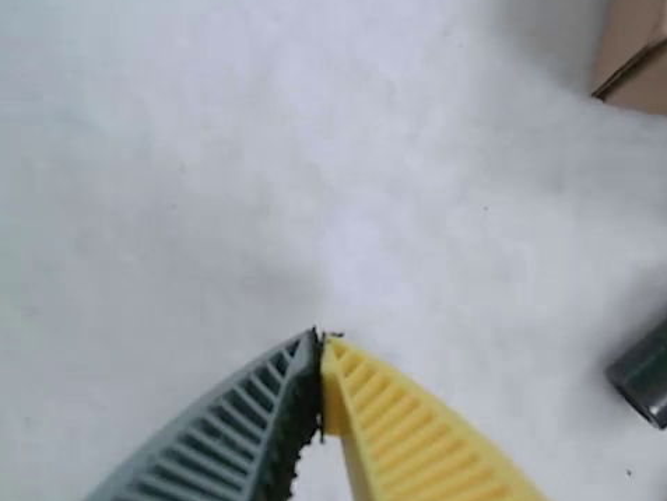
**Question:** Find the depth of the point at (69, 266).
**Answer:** About 167 mm.

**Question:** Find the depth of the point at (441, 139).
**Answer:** About 160 mm.

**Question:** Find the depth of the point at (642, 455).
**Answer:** About 153 mm.

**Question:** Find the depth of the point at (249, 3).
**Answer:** About 166 mm.

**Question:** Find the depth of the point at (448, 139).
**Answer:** About 160 mm.

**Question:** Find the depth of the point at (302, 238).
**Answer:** About 162 mm.

